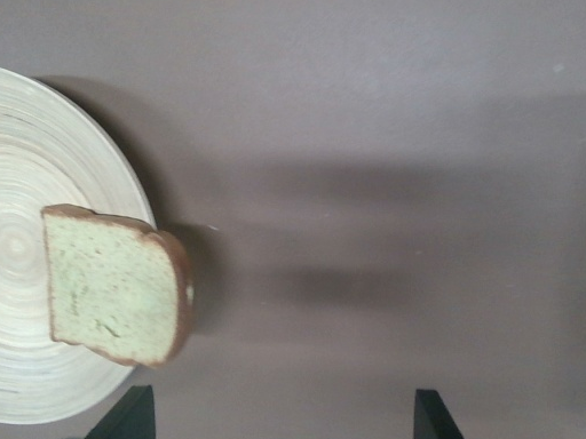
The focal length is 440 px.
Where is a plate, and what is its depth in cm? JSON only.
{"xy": [29, 151], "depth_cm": 37.1}
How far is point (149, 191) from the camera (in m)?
0.379
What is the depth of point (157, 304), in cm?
33.9
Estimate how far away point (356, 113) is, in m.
0.339
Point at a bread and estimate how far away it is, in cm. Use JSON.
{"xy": [120, 277], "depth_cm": 34.9}
